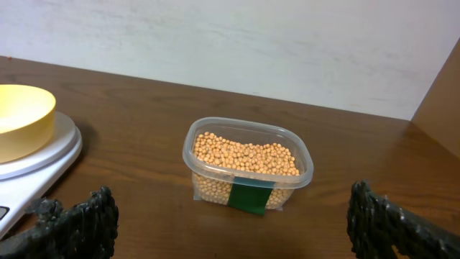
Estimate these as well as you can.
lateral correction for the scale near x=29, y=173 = left
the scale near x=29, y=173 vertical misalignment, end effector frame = 86 mm down
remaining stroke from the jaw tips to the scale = 145 mm
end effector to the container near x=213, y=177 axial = 135 mm
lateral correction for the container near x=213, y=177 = left
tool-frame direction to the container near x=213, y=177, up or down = down
